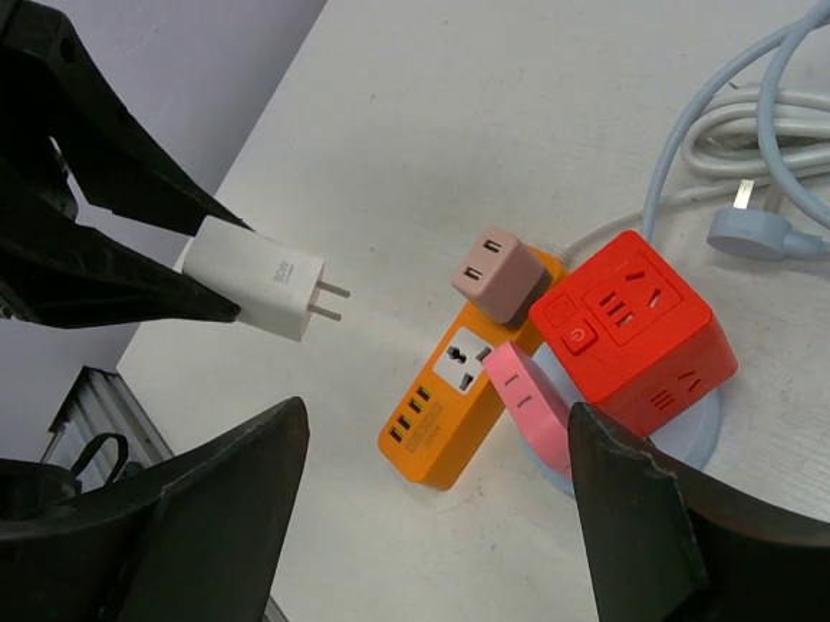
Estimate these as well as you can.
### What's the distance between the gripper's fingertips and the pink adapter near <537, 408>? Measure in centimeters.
9.8 centimeters away.

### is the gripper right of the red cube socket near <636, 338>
nope

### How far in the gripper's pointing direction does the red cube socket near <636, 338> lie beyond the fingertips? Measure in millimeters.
Approx. 63 millimeters.

